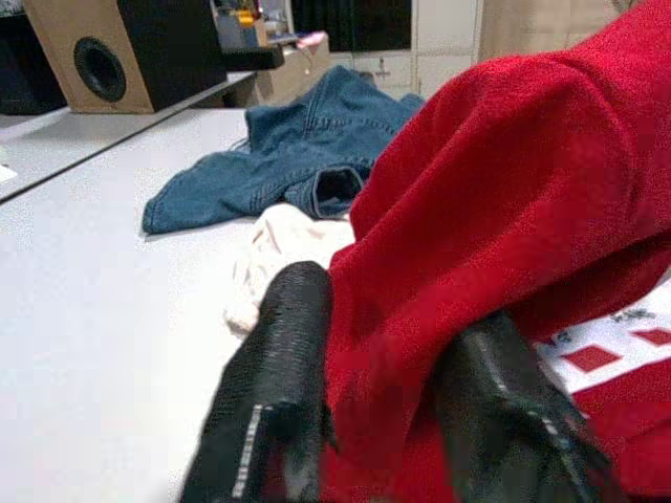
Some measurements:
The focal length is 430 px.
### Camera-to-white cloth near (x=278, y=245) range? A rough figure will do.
Approximately 35 cm.

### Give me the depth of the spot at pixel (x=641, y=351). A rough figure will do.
Approximately 19 cm.

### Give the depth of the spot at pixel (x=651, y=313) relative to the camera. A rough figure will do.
Approximately 22 cm.

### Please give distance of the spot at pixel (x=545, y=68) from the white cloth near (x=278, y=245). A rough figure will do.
Approximately 29 cm.

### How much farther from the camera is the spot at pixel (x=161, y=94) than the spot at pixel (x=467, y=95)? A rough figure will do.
Approximately 72 cm.

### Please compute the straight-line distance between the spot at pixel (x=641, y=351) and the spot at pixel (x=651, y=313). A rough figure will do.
Approximately 4 cm.

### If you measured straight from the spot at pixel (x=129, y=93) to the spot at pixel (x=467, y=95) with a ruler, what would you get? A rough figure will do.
Approximately 87 cm.

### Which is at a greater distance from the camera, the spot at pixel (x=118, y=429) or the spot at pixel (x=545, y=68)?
The spot at pixel (x=118, y=429).

